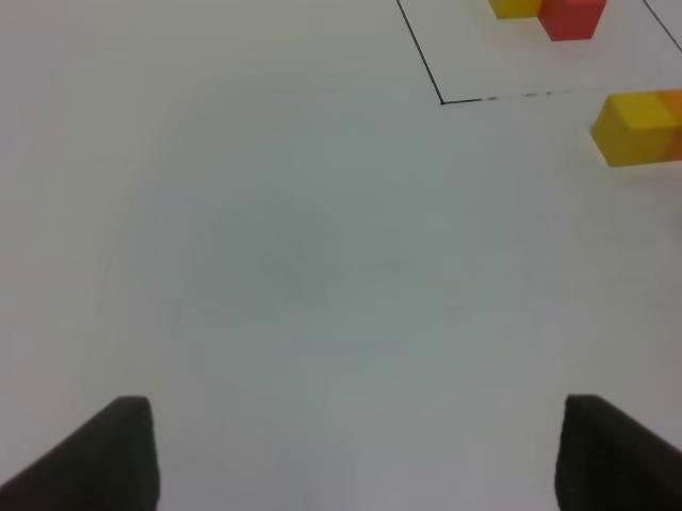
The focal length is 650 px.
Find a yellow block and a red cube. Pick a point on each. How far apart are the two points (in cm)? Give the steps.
Yellow block: at (635, 130), depth: about 47.9 cm
Red cube: at (569, 20), depth: about 59.2 cm
Offset in the image plane: about 12.1 cm
Depth offset = 59.2 - 47.9 = 11.3 cm
Distance = sqrt(offset in the image plane^2 + depth offset^2) = sqrt(12.1^2 + 11.3^2) = 16.6 cm
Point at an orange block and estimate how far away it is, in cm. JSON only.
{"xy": [671, 98], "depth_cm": 49.6}
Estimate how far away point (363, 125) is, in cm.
52.6
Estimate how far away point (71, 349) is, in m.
0.394
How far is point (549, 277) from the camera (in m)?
0.440
